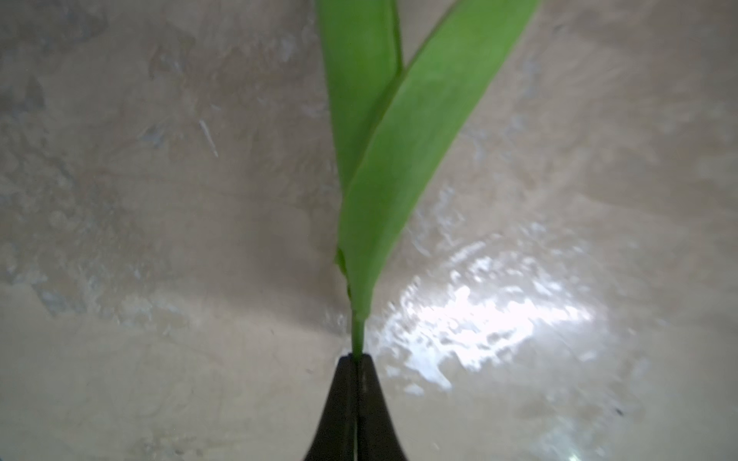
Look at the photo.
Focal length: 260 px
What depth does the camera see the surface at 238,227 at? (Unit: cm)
Roughly 10 cm from the viewpoint.
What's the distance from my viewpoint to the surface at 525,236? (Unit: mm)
It's roughly 88 mm from the lens.
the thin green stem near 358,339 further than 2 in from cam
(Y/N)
Y.
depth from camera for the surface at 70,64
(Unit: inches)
Looks like 3 in.
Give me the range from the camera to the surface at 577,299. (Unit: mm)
I'd say 93 mm.
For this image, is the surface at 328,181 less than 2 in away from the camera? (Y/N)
N.
